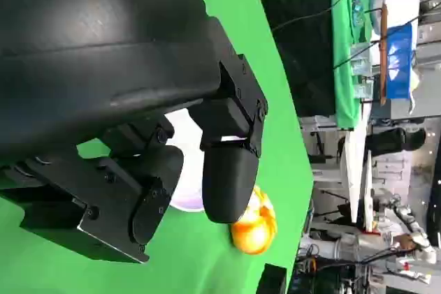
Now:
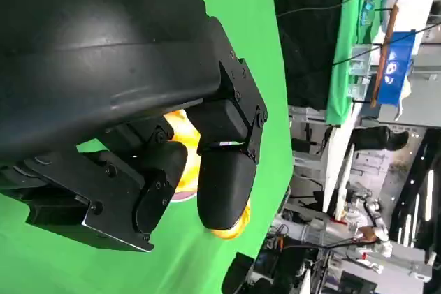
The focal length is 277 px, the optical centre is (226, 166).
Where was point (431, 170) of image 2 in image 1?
out of view
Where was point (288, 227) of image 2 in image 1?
[318, 246]
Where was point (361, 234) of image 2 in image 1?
[398, 244]
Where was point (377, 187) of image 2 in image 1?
[403, 193]
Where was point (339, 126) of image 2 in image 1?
[352, 128]
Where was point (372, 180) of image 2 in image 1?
[396, 186]
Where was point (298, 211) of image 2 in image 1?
[325, 229]
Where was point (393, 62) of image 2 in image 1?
[394, 55]
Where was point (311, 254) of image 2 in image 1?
[348, 272]
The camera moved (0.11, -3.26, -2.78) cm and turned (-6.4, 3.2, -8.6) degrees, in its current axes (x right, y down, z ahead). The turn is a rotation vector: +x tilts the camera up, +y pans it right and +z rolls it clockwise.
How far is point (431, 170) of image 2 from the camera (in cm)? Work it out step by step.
In image 1: out of view, so can't triangulate
Depth by eye ≈ 384.0 cm
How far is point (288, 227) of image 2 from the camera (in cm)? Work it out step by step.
In image 1: (318, 246)
Lens distortion: small
Corrected for the turn = (318, 246) rotated by (6.4, -3.2, 8.6) degrees = (289, 224)
Disparity in y = 224 - 227 = -3 px, too small to triangulate
Depth by eye ≈ 282.4 cm
